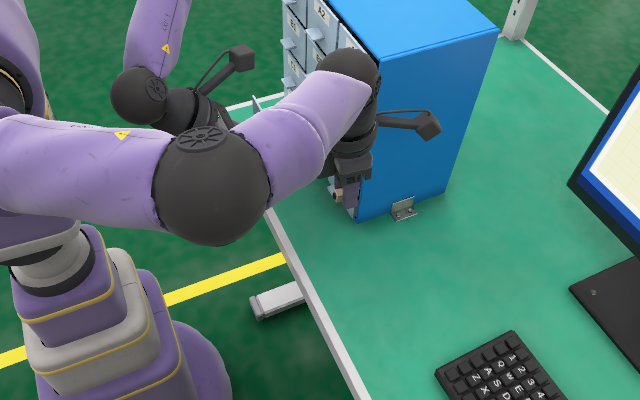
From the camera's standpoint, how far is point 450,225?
0.906 meters

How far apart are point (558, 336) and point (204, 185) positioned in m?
0.650

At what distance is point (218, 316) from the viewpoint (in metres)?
1.641

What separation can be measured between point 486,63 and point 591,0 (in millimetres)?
2655

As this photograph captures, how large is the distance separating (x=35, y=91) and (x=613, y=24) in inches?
117.01

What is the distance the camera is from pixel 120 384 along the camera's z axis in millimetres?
990

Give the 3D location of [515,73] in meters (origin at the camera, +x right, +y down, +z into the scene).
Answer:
(0.433, -0.280, 1.177)

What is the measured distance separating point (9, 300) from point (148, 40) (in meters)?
1.400

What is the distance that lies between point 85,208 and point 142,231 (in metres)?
1.518

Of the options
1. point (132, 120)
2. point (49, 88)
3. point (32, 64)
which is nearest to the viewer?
point (32, 64)

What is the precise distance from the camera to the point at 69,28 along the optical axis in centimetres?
255.7

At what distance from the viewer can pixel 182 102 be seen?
23.79 inches

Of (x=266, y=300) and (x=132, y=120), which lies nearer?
(x=132, y=120)

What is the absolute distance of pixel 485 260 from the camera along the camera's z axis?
86.3 centimetres

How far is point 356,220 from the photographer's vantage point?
2.934ft

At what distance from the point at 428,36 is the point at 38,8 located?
2.616 metres

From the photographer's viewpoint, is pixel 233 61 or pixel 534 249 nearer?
pixel 233 61

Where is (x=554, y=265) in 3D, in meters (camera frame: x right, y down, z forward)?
(0.380, 0.106, 0.862)

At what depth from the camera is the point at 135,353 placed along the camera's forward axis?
0.964m

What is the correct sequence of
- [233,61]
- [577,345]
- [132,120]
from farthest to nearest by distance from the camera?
[577,345] > [233,61] > [132,120]

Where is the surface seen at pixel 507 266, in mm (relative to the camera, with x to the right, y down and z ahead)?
(302, 107, 858)

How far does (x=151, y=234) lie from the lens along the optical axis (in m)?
1.824

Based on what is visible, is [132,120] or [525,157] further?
[525,157]
